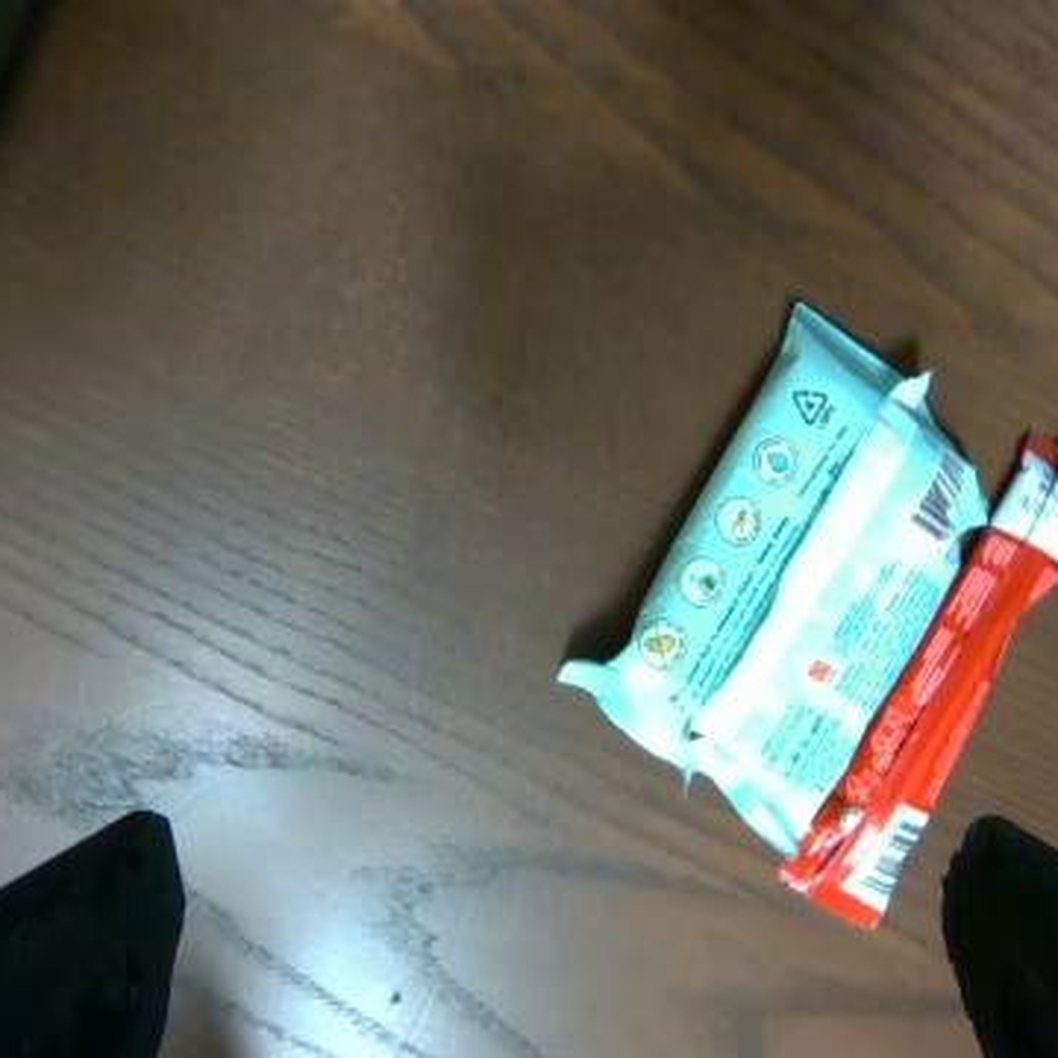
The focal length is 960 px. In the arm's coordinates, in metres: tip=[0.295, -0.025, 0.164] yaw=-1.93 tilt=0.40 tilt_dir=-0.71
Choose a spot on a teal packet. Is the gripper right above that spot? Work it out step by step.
Teal packet: pixel (815, 559)
Spot straight below the gripper: (461, 598)
Error right in the image ≈ 0.092 m
Error up in the image ≈ 0.014 m
Image right, in the arm's axes = (cos(yaw), sin(yaw)) = (cos(-1.93), sin(-1.93)) = (-0.352, -0.936)
Image up, in the arm's axes = (-sin(yaw), cos(yaw)) = (0.936, -0.352)
Move = error right × image right + error up × image up = 0.092 × (-0.352, -0.936) + 0.014 × (0.936, -0.352) = (-0.019, -0.091) m
New position = tip + move = (0.295, -0.025) + (-0.019, -0.091) = (0.276, -0.116) m
Distance to move = √((-0.019)² + (-0.091)²) = 0.093 m
Lined up (within 0.02 m)? 0.093 ≥ 0.02, so no
